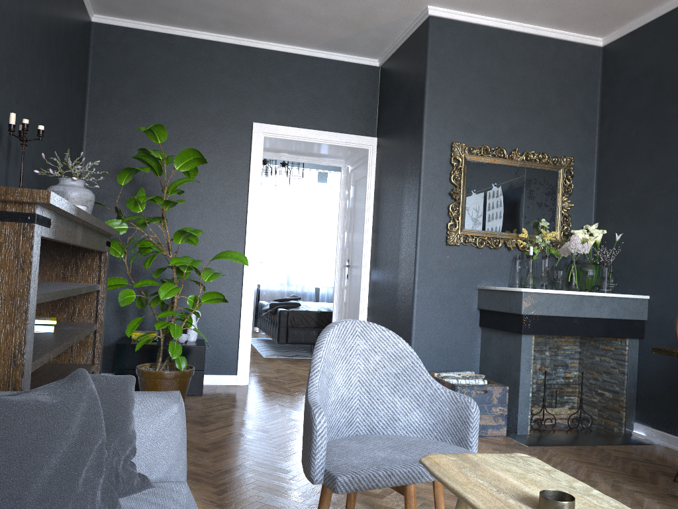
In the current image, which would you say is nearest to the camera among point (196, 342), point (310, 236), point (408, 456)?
point (408, 456)

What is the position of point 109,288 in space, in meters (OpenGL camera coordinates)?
(-1.58, -0.17, -4.04)

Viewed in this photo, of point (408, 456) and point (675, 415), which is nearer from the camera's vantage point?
point (408, 456)

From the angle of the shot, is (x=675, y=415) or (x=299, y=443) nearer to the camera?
(x=299, y=443)

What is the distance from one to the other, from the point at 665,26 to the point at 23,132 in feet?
13.5

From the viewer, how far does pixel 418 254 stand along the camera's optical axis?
431 cm

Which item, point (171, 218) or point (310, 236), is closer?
point (171, 218)

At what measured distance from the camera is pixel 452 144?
4362 millimetres

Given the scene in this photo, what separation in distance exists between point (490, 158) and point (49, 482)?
155 inches

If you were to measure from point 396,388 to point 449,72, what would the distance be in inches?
118

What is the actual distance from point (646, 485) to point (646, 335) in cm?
138

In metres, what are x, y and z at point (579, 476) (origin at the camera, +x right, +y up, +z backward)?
(1.26, -1.11, -3.08)

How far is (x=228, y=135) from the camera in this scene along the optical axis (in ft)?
16.7

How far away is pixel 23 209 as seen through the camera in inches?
69.5

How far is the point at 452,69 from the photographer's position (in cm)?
439

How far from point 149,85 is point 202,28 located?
0.66 meters

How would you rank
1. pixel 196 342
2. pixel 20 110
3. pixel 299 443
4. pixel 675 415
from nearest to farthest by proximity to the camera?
pixel 20 110, pixel 299 443, pixel 675 415, pixel 196 342

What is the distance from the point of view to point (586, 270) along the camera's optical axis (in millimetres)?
4330

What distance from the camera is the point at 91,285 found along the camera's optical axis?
3134 mm

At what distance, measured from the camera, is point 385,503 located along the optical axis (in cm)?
255

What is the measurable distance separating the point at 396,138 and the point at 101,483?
4081 millimetres

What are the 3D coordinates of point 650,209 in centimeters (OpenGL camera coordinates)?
(219, 38, -412)

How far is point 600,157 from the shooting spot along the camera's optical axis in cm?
466
